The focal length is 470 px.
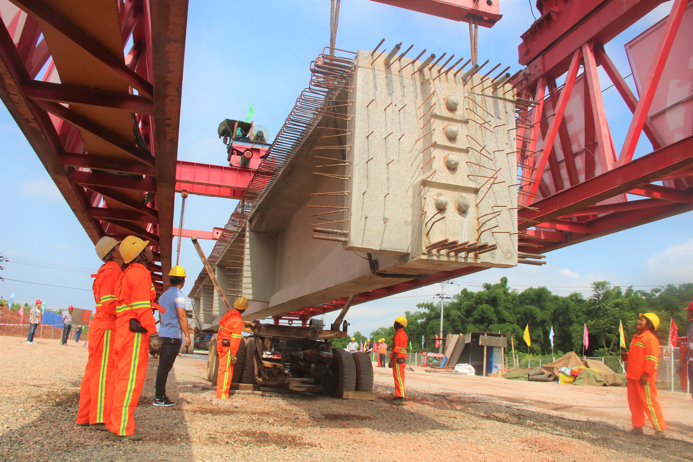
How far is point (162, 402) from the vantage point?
6305mm

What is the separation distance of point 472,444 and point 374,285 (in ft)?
8.65

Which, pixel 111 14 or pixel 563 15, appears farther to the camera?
pixel 563 15

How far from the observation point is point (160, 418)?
533cm

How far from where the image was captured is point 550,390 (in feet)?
48.9

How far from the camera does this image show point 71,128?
21.4 feet

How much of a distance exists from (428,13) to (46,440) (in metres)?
7.49

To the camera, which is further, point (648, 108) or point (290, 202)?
point (290, 202)

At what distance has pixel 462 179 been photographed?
5.55m

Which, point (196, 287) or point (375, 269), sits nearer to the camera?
point (375, 269)

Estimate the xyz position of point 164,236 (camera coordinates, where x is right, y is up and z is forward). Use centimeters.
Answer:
(-337, -10, 877)

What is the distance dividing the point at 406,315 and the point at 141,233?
6179 cm

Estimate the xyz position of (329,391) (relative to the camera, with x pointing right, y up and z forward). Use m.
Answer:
(-0.35, -3.19, 9.36)

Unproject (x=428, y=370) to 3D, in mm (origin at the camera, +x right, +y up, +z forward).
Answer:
(4419, -7480, 25359)

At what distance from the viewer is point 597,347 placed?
3356 cm

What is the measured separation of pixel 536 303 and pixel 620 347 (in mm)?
34556

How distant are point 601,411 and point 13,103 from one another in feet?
36.0

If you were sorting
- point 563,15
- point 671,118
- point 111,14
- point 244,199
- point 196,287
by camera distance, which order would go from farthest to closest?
point 196,287
point 244,199
point 563,15
point 671,118
point 111,14

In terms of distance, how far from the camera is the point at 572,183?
8.73m

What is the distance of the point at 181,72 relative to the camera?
158 inches

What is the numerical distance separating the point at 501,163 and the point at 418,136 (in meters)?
1.11

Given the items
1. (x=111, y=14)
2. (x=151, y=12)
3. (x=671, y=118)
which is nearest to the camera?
(x=151, y=12)

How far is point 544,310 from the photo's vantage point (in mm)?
48281
